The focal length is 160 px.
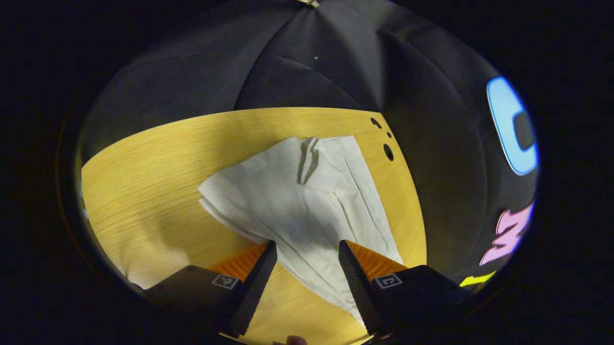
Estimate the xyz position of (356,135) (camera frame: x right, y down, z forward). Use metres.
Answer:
(0.102, -0.092, 0.297)

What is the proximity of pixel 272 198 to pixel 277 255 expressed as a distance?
63mm

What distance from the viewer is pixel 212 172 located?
0.379 feet

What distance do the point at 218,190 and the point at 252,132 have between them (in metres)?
0.080

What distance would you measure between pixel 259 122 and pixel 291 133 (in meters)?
0.044

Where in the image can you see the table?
(143,182)

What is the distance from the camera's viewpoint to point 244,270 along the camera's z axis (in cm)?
7.0

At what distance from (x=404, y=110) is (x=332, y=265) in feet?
1.738

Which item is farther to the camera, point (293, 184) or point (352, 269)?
point (293, 184)

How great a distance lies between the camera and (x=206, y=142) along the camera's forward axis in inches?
4.65

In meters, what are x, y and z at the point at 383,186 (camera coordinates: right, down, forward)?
(0.163, 0.029, 0.299)

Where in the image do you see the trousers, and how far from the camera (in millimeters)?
(307,191), 168 millimeters

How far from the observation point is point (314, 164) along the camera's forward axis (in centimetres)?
18.4

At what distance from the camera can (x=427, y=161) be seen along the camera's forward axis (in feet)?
1.309

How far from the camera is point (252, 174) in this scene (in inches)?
5.36

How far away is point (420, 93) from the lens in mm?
301

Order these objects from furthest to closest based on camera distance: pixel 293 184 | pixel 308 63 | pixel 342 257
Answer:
pixel 308 63 → pixel 293 184 → pixel 342 257

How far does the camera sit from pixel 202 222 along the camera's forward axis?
0.097 m

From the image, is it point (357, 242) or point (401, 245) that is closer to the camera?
point (357, 242)
